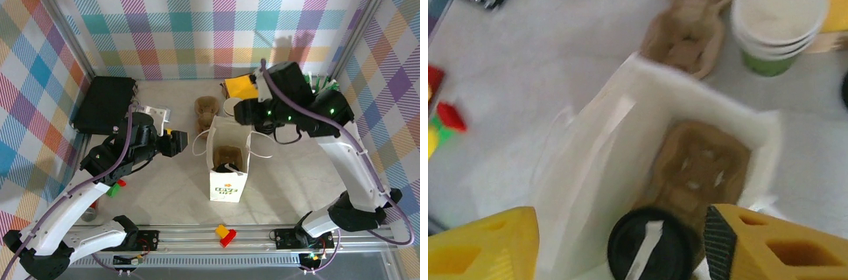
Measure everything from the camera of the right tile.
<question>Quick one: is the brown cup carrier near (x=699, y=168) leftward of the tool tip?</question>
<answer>no</answer>
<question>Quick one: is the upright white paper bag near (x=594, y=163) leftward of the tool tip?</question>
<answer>yes</answer>
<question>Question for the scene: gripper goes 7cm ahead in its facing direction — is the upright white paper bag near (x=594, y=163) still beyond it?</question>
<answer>yes</answer>
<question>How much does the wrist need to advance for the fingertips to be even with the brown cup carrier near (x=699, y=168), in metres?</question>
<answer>Approximately 0.302m.</answer>
